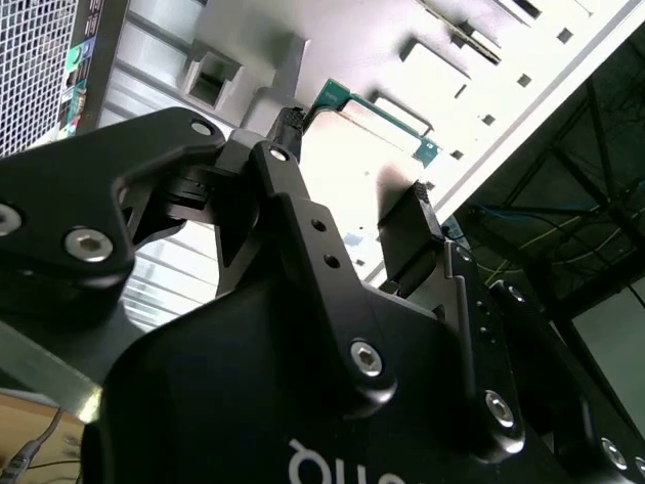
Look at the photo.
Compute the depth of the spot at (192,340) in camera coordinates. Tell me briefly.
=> The spot at (192,340) sits about 0.064 m away.
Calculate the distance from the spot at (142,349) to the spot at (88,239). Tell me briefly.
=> Close to 0.020 m.
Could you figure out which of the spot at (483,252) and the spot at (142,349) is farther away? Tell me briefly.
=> The spot at (483,252) is the farther one.
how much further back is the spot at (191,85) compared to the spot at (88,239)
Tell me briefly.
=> The spot at (191,85) is farther by 0.229 m.
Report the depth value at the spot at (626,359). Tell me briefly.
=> The spot at (626,359) sits about 1.145 m away.
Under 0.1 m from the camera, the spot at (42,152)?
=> Yes
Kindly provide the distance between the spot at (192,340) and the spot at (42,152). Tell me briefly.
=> About 0.045 m.
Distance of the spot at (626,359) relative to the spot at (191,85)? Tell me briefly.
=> It comes to 1.357 m.
